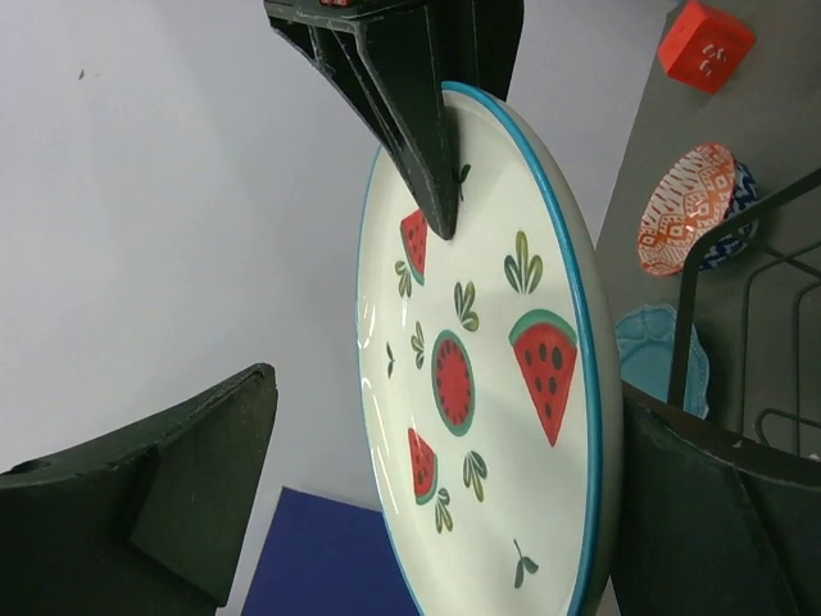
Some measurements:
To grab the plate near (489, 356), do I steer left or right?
Right

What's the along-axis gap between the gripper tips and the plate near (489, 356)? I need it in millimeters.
13 millimeters

